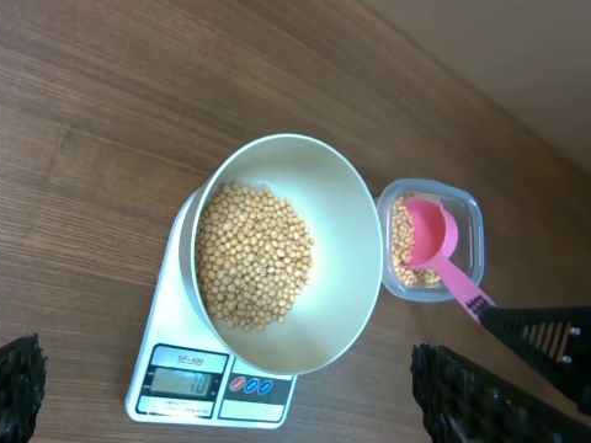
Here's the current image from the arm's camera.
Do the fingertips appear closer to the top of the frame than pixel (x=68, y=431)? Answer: Yes.
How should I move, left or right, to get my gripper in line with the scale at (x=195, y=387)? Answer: Left, judging by the image.
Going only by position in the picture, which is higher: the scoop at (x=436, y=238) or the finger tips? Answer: The scoop at (x=436, y=238) is higher in the picture.
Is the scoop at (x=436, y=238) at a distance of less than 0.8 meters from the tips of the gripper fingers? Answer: yes
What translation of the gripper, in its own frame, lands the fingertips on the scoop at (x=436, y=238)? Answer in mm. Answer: It's 194 millimeters right, 113 millimeters down and 273 millimeters forward.
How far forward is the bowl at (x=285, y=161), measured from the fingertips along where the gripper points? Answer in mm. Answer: Roughly 233 millimeters ahead of the tips.
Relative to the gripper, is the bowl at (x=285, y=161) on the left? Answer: no
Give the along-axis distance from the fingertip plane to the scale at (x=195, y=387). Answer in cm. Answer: About 16.2 centimeters along the axis.
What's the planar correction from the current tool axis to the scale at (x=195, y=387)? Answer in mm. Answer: You'd move 35 millimeters left and 192 millimeters down.
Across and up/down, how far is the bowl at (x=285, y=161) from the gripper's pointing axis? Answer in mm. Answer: To center the bowl at (x=285, y=161) on the tool axis, the gripper moves 37 millimeters right and 23 millimeters down.
